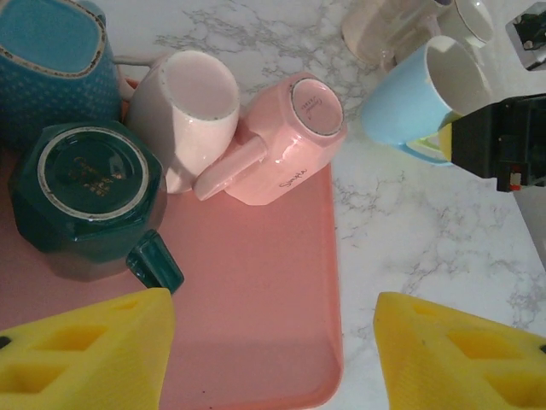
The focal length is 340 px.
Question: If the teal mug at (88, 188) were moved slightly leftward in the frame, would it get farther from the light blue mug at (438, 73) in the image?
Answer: yes

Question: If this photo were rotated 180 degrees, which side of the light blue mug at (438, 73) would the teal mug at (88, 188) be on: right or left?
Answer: right

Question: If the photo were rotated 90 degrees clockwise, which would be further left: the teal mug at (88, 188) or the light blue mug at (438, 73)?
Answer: the teal mug

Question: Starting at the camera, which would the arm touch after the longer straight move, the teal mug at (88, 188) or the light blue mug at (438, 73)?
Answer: the light blue mug

